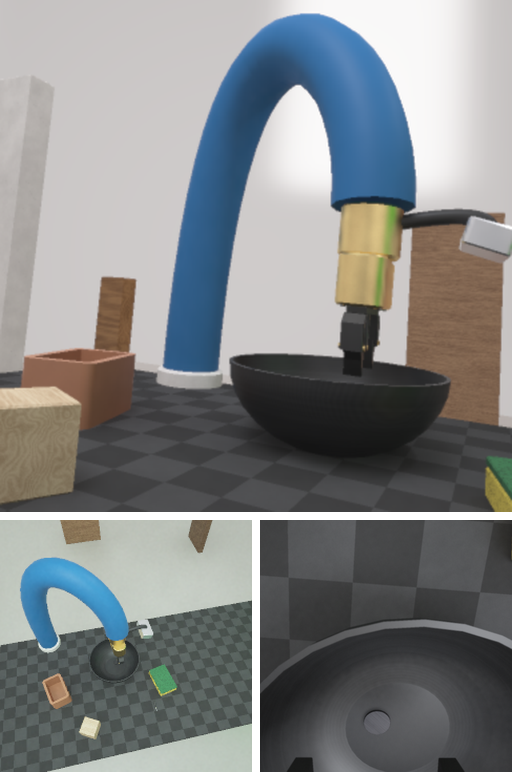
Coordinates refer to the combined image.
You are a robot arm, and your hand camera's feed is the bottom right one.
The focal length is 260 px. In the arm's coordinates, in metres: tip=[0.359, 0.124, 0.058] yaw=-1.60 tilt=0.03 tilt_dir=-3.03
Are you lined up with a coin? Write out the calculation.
Coin: pixel (376, 722)
Spot straight below the gripper: (374, 709)
Error right in the picture ≈ 0.001 m
Error up in the picture ≈ -0.009 m
Picture right, in the arm's axes = (cos(yaw), sin(yaw)) = (cos(-1.60), sin(-1.60)) = (-0.029, -1.000)
Picture up, in the arm's axes = (-sin(yaw), cos(yaw)) = (1.000, -0.029)
Move = error right × picture right + error up × picture up = 0.001 × (-0.029, -1.000) + (-0.009) × (1.000, -0.029) = (-0.009, -0.001) m
Target = tip + move = (0.359, 0.124) + (-0.009, -0.001) = (0.350, 0.123) m
Length of the move = √((-0.009)² + (-0.001)²) = 0.009 m
Lined up (within 0.02 m)? 0.009 < 0.02, so yes
